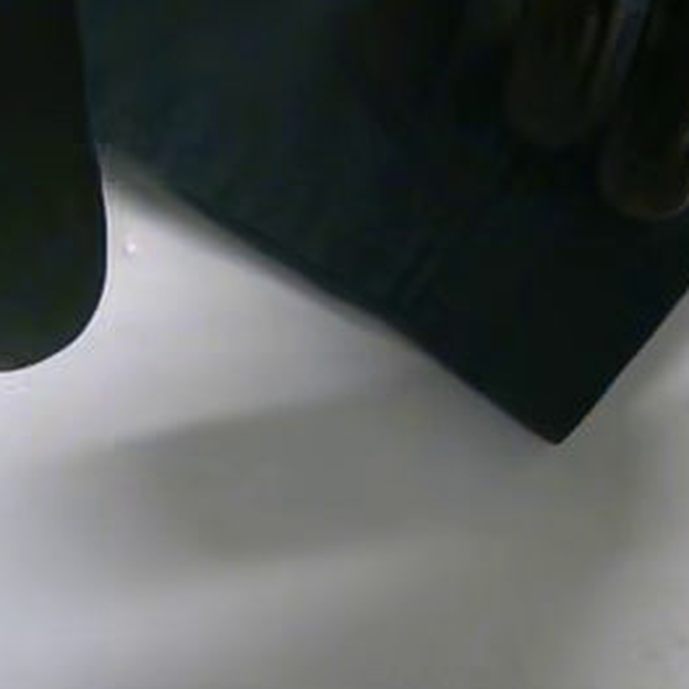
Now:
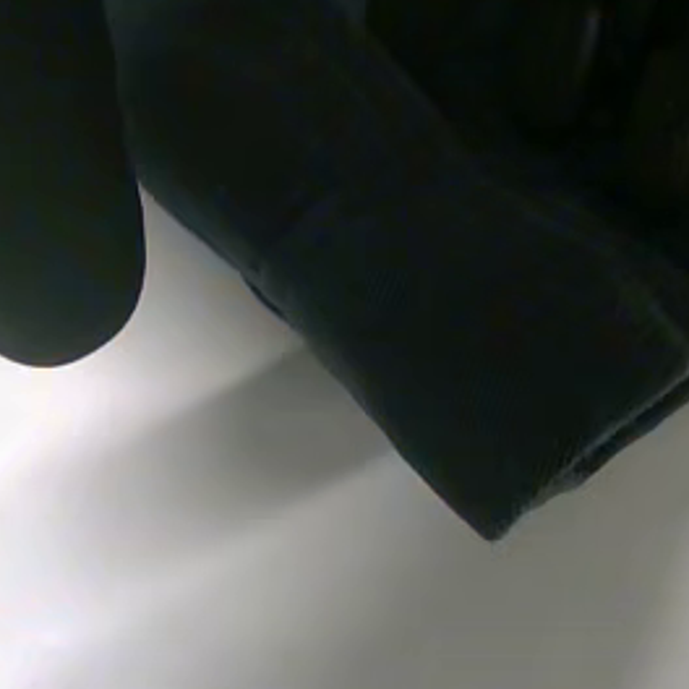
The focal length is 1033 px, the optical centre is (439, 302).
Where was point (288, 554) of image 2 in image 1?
out of view
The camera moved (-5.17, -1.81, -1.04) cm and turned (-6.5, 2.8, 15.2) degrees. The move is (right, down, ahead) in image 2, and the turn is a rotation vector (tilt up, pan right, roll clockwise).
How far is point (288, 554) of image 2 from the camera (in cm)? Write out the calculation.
Match in image 1: out of view, so can't triangulate
Estimated depth ≈ 15.4 cm
